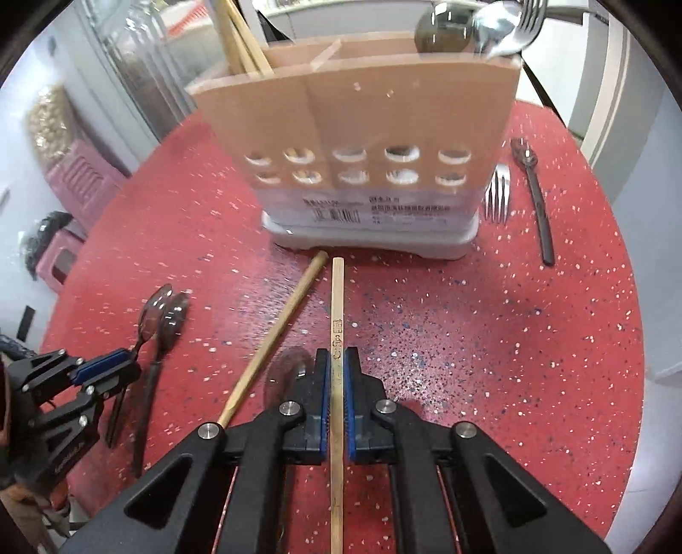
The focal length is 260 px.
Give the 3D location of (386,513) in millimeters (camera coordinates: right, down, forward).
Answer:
(28, 119, 100)

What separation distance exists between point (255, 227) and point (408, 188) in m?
0.14

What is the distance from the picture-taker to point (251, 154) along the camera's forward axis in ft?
0.34

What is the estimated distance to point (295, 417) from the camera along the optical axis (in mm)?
75

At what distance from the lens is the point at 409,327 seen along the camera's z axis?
5.76 inches

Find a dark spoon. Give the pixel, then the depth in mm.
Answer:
(534, 200), 166 mm

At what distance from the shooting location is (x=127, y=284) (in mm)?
212

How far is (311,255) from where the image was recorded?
18.1cm

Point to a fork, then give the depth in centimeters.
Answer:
(498, 196), 17.8 centimeters

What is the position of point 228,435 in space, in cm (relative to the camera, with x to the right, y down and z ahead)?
(-3.2, 4.3, 6.5)

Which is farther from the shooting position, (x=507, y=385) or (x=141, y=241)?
(x=141, y=241)

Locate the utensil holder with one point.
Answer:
[362, 141]

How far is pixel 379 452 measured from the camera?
0.06 m

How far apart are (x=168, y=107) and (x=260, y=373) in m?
0.90

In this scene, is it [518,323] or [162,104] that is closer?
[518,323]

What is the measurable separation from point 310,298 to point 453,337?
0.09 metres

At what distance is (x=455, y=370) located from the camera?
13.0 centimetres

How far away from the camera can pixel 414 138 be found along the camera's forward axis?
8.1 cm

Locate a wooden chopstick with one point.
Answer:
(337, 307)

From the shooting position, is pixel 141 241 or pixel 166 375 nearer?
pixel 166 375

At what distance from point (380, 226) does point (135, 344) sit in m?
0.22
